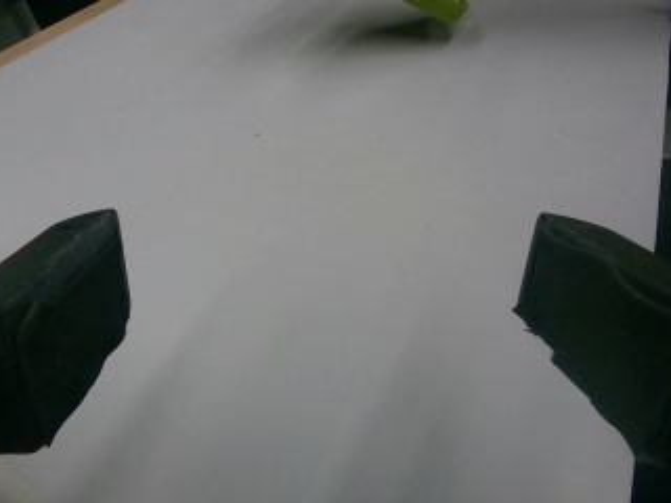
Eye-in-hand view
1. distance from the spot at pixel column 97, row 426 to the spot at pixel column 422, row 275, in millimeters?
Around 141 mm
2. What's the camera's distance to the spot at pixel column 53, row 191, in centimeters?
Around 25.7 cm
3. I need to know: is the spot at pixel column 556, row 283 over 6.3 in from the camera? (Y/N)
N
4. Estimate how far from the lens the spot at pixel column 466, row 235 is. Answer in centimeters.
Around 21.4 cm
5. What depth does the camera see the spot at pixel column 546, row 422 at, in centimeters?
Around 15.4 cm
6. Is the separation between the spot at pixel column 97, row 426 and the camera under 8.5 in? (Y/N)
Y
